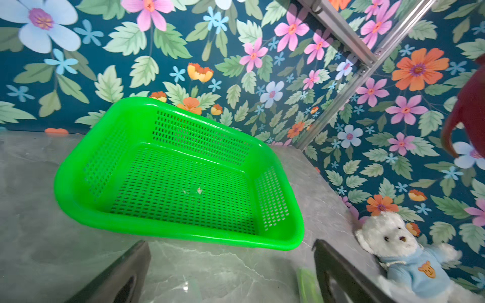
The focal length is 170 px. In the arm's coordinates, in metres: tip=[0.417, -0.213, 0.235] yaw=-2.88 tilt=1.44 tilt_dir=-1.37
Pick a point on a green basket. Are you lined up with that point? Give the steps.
Green basket: at (164, 174)
Where the gripper would land if lowered straight down: below the picture
Gap right in the picture: about -0.071 m
Gap up in the picture: about 0.225 m
Picture right, in the arm's axes = (cos(yaw), sin(yaw)) = (cos(-2.88), sin(-2.88)) = (-0.966, -0.259)
Picture up, in the arm's axes = (-sin(yaw), cos(yaw)) = (0.259, -0.966)
Move = gap right * picture right + gap up * picture up = -0.071 * (-0.966, -0.259) + 0.225 * (0.259, -0.966) = (0.127, -0.199) m
New position = tip + move = (0.417, -0.213) + (0.127, -0.199) = (0.544, -0.412) m
Distance to move = sqrt(0.127^2 + (-0.199)^2) = 0.236 m
Lined up (within 0.02 m)? 0.236 >= 0.02, so no
